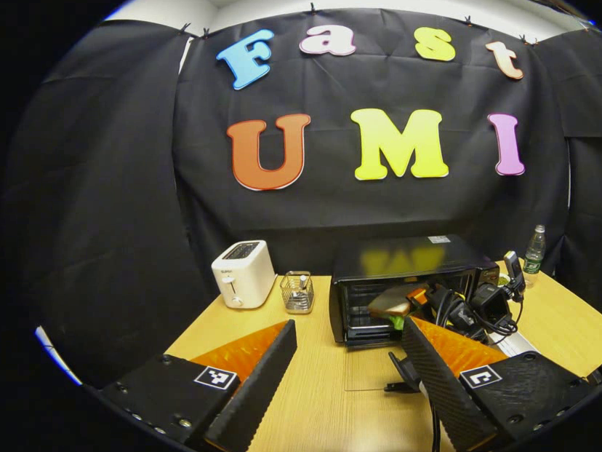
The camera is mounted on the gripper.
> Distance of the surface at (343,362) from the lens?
Around 388 millimetres.
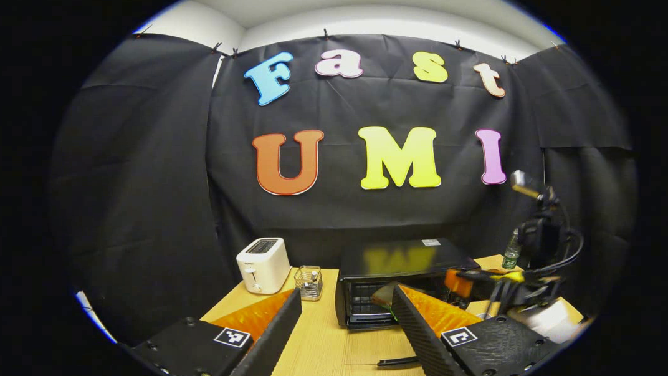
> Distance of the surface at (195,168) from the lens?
Around 720 millimetres.
